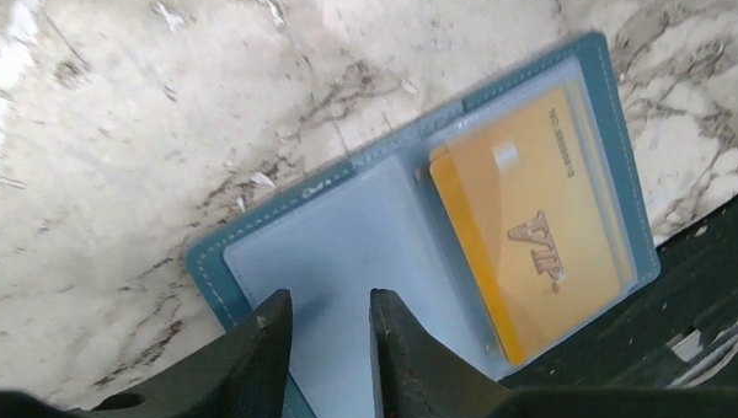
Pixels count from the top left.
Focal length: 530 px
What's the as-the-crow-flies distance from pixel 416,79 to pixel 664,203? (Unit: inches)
~4.9 in
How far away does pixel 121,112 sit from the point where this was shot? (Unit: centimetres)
~14.3 cm
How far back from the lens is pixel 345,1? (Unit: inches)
~6.3 in
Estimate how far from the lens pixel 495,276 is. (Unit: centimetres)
~18.5 cm
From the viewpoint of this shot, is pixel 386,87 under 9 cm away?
no
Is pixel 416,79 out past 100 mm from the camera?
yes
